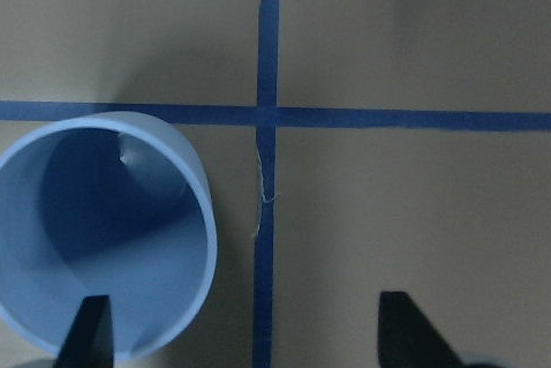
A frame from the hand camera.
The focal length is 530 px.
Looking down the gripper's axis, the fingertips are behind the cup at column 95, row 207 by 0.10 meters.
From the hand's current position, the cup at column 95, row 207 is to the left.
